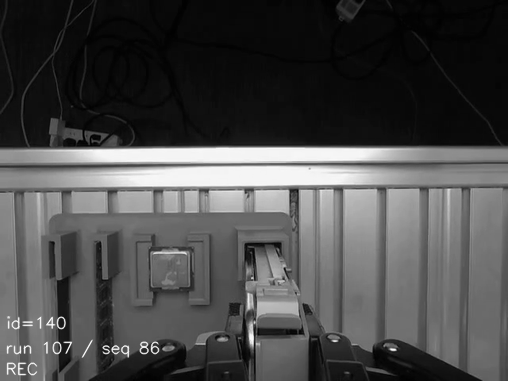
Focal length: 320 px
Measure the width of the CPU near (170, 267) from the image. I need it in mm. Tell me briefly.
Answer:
36 mm, roughly.
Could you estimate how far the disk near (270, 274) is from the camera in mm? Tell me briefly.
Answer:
Somewhere near 169 mm.
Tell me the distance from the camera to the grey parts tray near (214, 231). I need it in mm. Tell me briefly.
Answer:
Somewhere near 266 mm.
